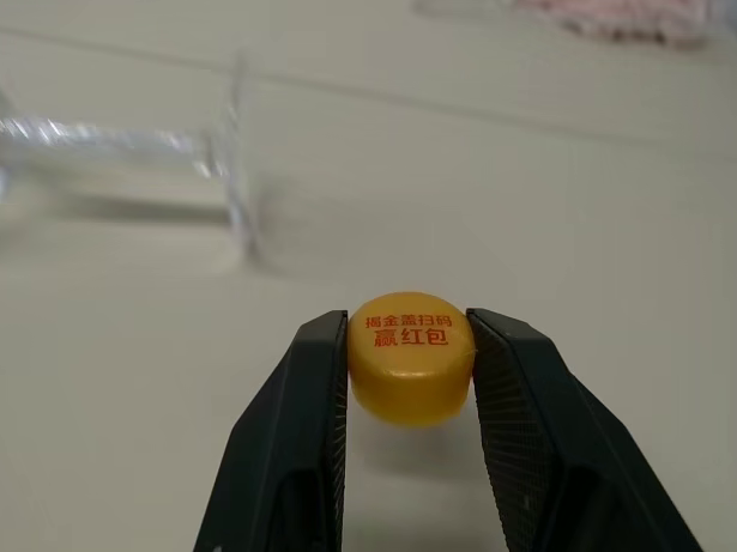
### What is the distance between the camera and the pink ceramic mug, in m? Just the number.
Pink ceramic mug not found.

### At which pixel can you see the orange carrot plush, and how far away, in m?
Not in frame.

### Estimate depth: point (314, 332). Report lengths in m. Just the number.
0.087

